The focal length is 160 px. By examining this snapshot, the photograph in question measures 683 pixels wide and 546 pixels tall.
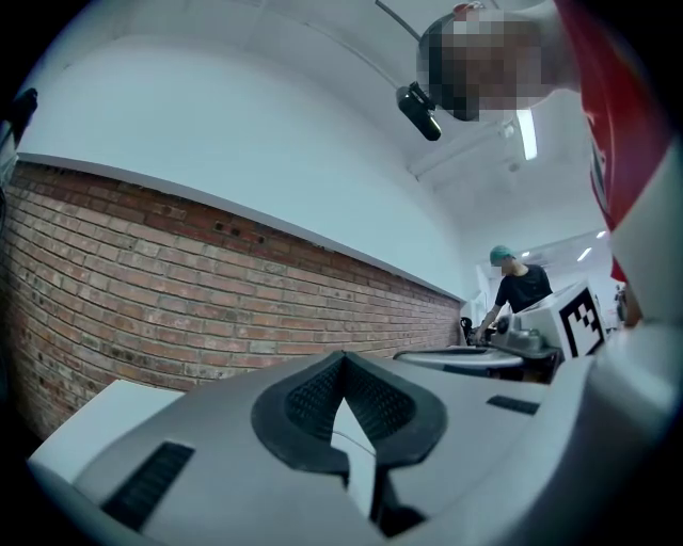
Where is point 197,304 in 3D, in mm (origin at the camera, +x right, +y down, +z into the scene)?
(-553, 122, 496)

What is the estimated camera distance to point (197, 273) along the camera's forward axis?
515mm

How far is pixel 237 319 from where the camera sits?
57.9 cm

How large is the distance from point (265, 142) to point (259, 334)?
0.92 m

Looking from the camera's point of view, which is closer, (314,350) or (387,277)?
(314,350)

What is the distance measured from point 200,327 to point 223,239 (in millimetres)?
375

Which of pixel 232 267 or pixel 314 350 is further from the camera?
pixel 314 350

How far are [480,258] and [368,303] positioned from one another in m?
2.89

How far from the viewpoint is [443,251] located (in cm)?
185.9

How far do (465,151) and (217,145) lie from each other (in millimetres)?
2332

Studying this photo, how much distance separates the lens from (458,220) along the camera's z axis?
2.84 meters

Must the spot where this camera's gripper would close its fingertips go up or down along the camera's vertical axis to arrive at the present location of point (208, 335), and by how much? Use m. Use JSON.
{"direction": "down", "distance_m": 0.189}

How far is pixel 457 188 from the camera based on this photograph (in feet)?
6.98

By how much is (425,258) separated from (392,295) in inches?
21.91

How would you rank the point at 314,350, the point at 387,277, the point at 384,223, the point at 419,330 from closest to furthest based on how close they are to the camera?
the point at 314,350
the point at 384,223
the point at 387,277
the point at 419,330

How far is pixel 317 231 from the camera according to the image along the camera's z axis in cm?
73.6

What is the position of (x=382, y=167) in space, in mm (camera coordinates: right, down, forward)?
(377, -959, 1293)

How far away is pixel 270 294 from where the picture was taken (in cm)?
68.6

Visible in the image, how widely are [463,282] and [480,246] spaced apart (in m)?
0.91

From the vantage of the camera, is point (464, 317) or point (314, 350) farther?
point (464, 317)

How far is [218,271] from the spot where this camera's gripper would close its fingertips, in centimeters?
68.8

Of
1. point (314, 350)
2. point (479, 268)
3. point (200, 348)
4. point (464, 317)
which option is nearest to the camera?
point (200, 348)

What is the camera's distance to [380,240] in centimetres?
102.8

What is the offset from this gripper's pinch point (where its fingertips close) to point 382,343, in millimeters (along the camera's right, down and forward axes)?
(285, 451, 957)

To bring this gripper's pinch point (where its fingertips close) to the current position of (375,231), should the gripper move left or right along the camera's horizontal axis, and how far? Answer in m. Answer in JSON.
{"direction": "right", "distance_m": 0.211}

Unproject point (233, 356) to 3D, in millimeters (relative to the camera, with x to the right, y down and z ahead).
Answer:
(-434, 338, 534)

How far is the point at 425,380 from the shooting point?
0.205ft
